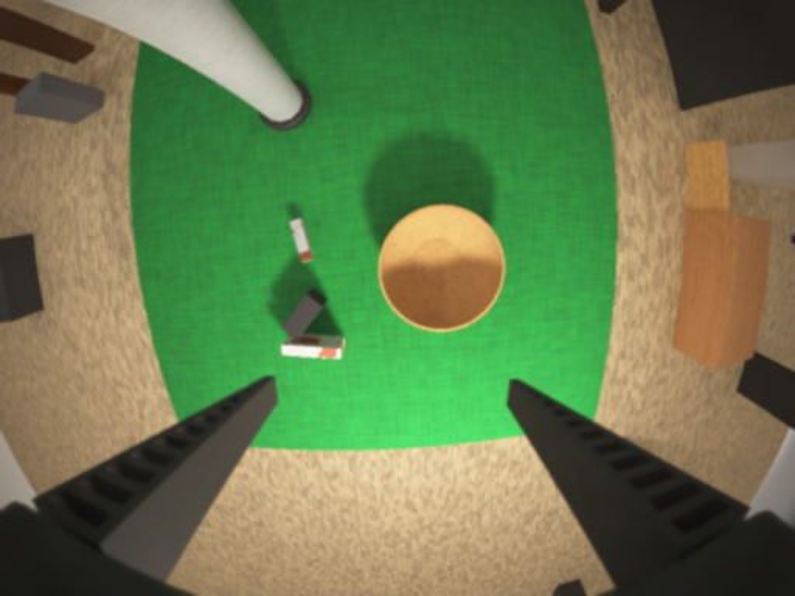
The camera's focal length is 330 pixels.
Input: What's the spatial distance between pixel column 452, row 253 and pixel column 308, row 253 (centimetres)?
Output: About 22.7 cm
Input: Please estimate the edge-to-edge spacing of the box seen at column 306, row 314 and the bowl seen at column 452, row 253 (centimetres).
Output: About 9.9 cm
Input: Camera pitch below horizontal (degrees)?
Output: About 77°
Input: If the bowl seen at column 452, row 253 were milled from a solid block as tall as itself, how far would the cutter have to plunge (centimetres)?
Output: About 7.2 cm
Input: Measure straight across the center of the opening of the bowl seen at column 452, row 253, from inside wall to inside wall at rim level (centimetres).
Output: About 17.2 cm
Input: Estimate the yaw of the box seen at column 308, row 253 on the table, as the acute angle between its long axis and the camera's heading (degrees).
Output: About 14°
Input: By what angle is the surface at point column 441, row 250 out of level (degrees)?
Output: About 0°
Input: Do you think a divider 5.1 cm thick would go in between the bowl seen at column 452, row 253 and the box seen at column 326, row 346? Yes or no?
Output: Yes
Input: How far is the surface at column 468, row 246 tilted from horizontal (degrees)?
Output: About 36°
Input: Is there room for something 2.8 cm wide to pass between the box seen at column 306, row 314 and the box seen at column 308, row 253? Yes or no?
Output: Yes
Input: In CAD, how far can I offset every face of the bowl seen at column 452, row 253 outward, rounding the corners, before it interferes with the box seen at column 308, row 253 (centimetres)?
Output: About 11.4 cm
